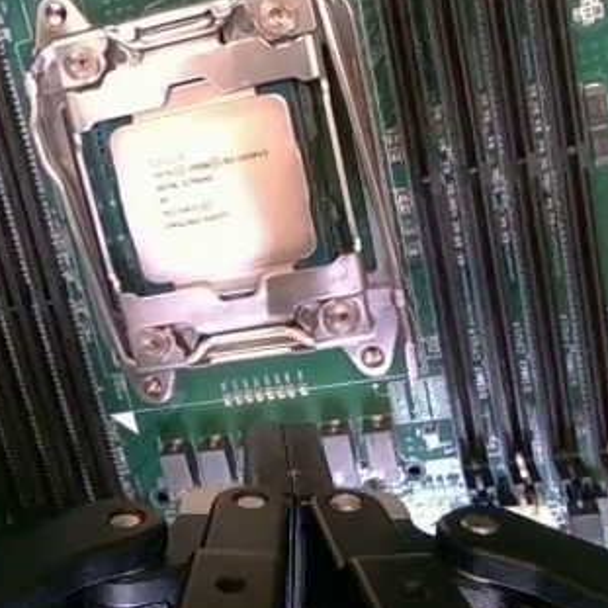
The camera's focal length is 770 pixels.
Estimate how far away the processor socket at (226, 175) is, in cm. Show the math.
True span ≈ 7.6 cm
Edges: (64, 209), (378, 144)
Span in pixels = √((378 - 64)² + (209 - 144)²) = 321 px
Depth = focal length · true span / span in pixels = 770 · 7.6 / 321 = 18.2 cm
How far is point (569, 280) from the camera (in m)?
0.17
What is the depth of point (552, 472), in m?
0.18
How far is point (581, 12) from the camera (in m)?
0.16
